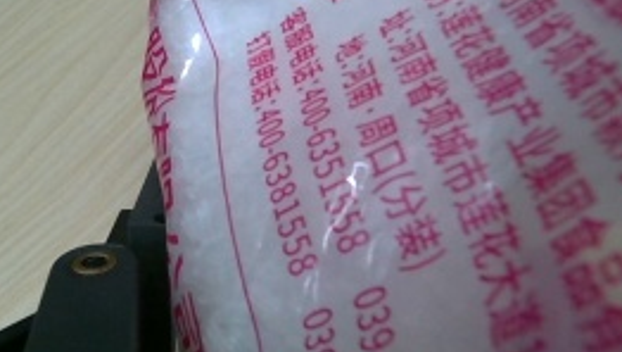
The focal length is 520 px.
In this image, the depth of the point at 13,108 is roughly 235 millimeters.
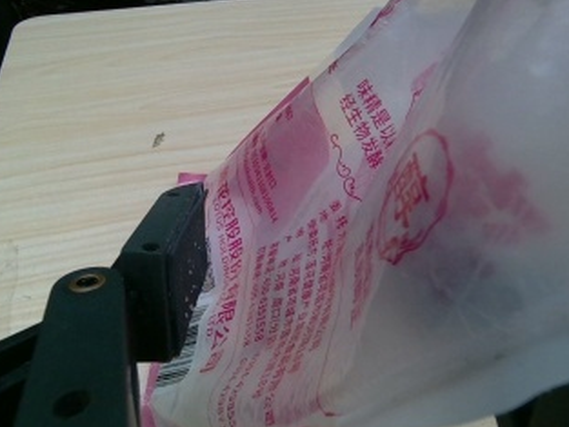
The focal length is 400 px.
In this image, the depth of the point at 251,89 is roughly 296 millimeters.
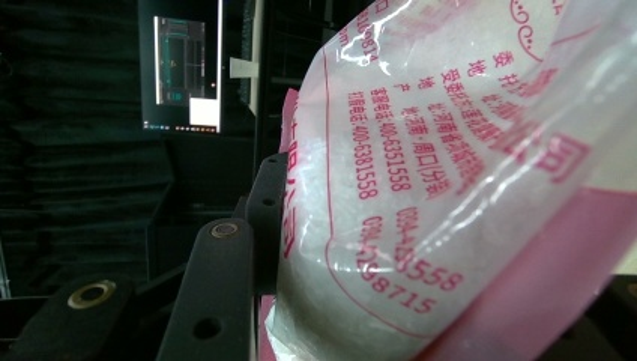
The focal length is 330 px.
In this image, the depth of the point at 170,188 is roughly 2085 millimeters.
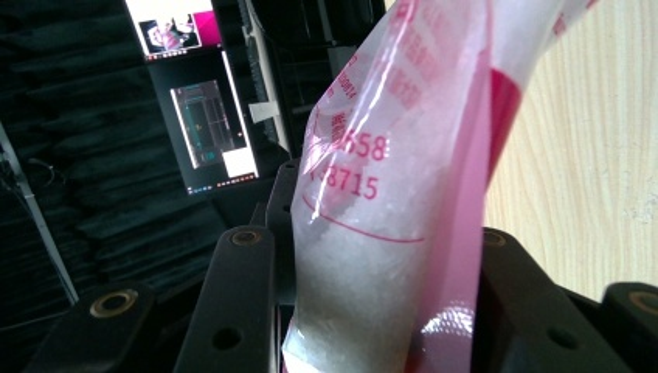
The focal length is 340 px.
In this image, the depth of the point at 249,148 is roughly 1978 millimeters.
